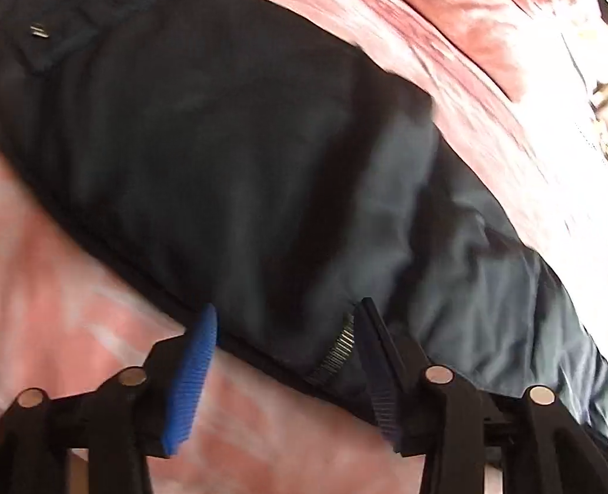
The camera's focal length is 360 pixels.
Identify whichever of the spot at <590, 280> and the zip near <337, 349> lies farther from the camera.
The spot at <590, 280>.

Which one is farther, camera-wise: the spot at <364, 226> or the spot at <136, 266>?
The spot at <364, 226>.

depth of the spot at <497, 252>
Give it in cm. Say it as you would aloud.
Twenty-five centimetres.

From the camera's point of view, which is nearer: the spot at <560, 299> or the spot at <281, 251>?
The spot at <281, 251>.

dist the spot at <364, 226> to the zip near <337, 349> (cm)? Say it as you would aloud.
Six centimetres.

